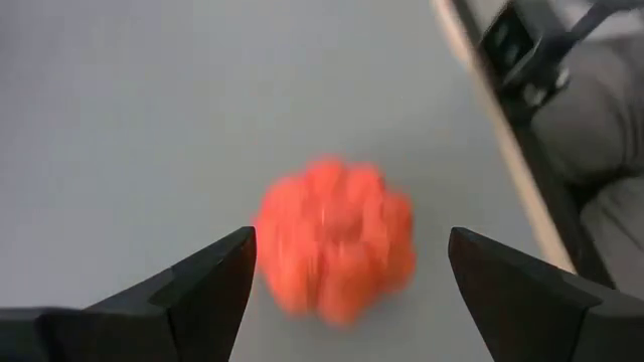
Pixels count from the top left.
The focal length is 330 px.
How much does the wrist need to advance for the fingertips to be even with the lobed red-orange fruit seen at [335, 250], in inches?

about 0.8 in

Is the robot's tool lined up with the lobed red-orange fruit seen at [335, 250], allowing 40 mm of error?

yes

